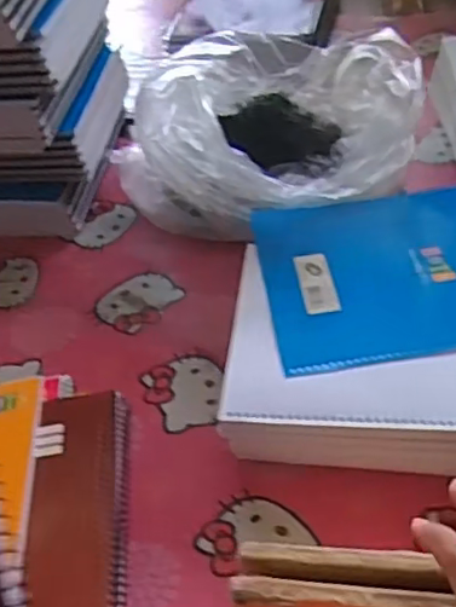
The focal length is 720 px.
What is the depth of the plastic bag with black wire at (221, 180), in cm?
77.9
